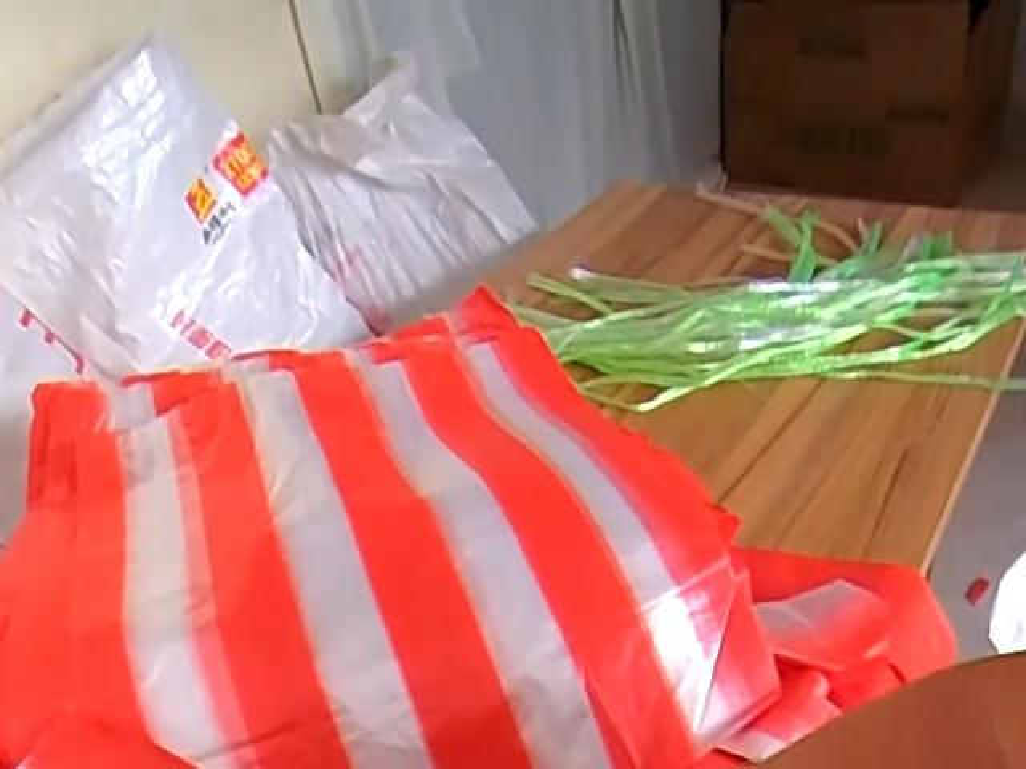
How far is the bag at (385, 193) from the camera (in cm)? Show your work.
Edge pixels: (319, 116), (446, 305)
Physical size ≈ 26.6 cm
Size in the image = √((446 - 319)² + (305 - 116)²) = 228 px
Focal length ≈ 940 px
Depth = focal length × physical size / size in the image = 940 × 26.6 / 228 = 109.7 cm
